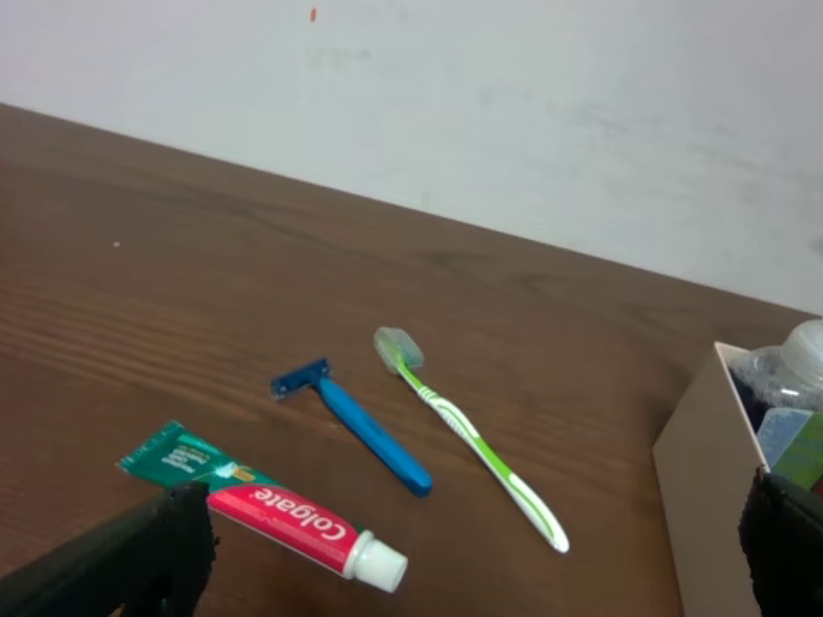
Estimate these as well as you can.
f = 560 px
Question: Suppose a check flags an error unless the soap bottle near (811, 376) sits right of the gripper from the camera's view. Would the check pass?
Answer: Yes

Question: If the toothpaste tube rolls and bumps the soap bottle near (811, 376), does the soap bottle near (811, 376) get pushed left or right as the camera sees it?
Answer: Right

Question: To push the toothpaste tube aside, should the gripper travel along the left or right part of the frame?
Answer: Left

